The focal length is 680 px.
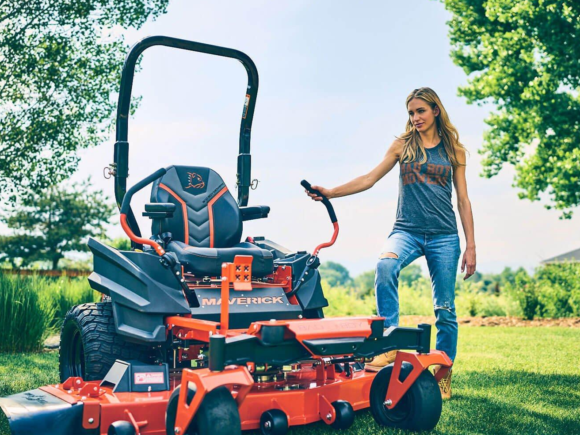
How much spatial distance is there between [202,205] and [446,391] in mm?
1979

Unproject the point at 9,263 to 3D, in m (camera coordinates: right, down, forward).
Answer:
(-10.92, 1.80, 27.05)

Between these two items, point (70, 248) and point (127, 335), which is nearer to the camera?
point (127, 335)

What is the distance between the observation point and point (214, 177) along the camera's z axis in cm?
460

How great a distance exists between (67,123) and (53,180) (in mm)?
1003

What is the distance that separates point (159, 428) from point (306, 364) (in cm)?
108

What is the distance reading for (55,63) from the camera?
1116 centimetres

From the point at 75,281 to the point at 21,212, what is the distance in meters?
17.5

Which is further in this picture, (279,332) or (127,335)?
(127,335)

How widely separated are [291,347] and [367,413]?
1.09 metres

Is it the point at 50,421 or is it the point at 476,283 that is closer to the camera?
the point at 50,421

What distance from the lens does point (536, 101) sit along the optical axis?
13920 millimetres

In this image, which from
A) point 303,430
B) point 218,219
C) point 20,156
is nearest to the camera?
point 303,430

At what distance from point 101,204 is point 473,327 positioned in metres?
20.4

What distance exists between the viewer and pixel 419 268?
1005 inches

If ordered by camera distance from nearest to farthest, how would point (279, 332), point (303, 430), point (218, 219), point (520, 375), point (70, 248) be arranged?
point (279, 332) < point (303, 430) < point (218, 219) < point (520, 375) < point (70, 248)

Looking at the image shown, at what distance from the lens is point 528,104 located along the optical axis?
14574 millimetres

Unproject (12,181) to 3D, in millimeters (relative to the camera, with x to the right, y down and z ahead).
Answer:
(-4508, -579, 11257)

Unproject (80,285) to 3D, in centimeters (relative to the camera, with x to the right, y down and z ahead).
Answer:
(-343, 112, 1130)

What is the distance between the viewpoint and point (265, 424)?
3234mm

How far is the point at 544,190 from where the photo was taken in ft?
49.2

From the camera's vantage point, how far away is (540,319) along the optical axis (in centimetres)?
1267

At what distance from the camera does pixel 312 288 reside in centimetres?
416
